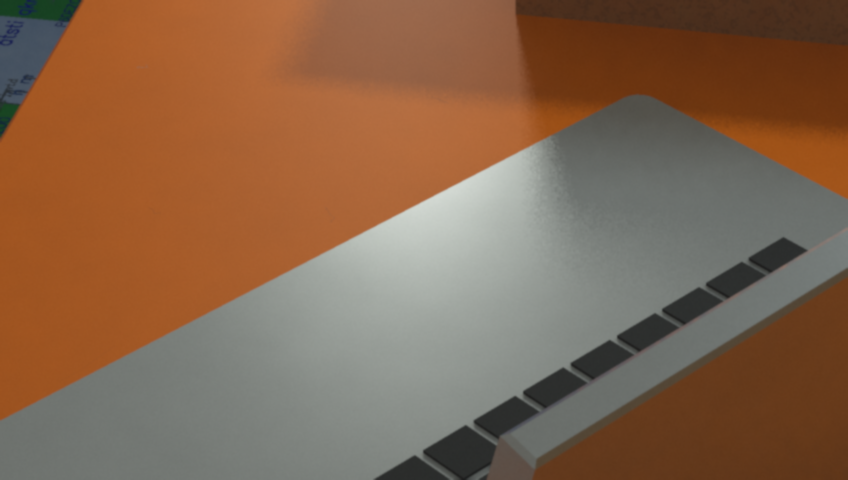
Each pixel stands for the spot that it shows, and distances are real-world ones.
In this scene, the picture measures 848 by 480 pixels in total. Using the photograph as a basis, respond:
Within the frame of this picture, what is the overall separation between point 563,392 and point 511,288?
0.173 feet

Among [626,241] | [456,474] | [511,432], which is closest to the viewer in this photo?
[511,432]

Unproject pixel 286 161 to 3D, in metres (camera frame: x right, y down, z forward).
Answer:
(-0.045, -0.026, 0.833)

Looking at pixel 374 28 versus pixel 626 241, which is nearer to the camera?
pixel 626 241

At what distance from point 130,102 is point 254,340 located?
15.8 cm

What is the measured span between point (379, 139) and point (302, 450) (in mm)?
177

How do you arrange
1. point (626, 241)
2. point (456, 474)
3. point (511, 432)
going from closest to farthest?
point (511, 432) < point (456, 474) < point (626, 241)

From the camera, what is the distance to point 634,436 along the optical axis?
0.409m

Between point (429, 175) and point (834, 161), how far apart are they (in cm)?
13.2

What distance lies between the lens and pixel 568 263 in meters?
0.765

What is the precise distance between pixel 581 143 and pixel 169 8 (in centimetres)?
18.0

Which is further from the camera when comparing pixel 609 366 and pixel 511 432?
pixel 609 366

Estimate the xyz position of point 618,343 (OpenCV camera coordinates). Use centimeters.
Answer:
(5.6, 3.0, 73.2)

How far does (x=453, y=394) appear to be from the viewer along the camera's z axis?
0.713 meters

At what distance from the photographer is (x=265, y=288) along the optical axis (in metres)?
0.755

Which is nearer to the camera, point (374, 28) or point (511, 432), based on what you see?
point (511, 432)

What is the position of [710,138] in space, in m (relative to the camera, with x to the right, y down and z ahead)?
(0.092, -0.033, 0.822)

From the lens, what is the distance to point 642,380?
40.4cm

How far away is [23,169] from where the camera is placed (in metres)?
0.830

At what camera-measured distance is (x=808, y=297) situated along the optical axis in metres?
0.425

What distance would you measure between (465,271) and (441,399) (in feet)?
0.203

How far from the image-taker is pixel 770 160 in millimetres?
811

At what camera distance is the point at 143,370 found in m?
0.722
